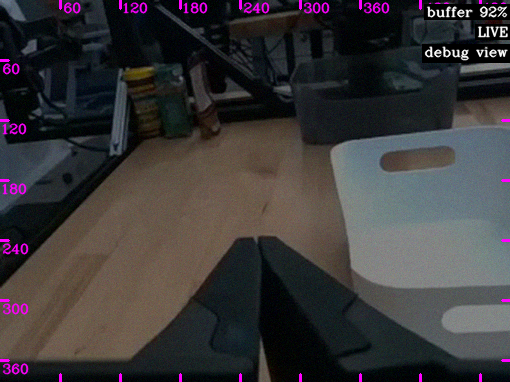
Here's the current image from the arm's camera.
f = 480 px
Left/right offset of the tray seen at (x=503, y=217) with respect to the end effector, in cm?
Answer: right: 23.0
